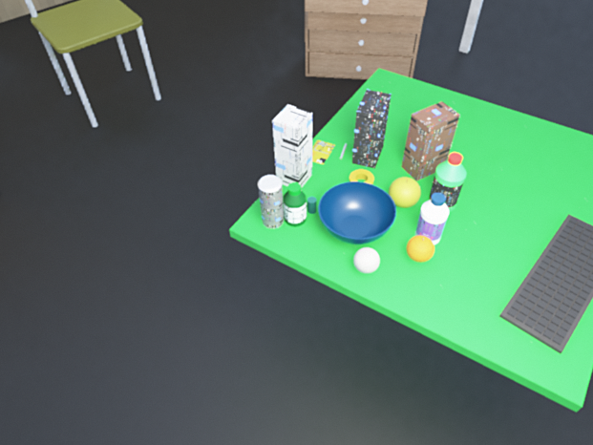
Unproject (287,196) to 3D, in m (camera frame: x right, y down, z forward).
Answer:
(-0.019, -0.060, 1.138)

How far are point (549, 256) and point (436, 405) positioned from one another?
788mm

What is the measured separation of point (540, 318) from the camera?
39.68 inches

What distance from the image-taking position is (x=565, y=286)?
1.052 m

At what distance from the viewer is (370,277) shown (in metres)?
1.097

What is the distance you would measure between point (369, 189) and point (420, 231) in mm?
161

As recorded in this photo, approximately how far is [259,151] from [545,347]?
178.9 centimetres

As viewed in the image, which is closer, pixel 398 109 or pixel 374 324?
pixel 398 109

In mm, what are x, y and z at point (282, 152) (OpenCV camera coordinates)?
(-34, -170, 1203)

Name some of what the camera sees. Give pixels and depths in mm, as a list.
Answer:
- bottle (449, 180): 1138 mm
- keyboard (562, 283): 1058 mm
- bowl (357, 212): 1214 mm
- can (271, 201): 1116 mm

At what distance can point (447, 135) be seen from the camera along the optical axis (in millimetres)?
1216

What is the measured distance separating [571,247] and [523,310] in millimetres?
225

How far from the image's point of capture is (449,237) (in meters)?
1.166

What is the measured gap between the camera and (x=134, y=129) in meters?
2.654

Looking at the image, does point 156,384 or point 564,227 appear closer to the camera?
point 564,227

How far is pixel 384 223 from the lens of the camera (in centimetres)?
116.7

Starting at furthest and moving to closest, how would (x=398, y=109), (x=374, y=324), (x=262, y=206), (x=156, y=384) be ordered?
(x=374, y=324) → (x=156, y=384) → (x=398, y=109) → (x=262, y=206)

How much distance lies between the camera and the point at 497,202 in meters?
1.234
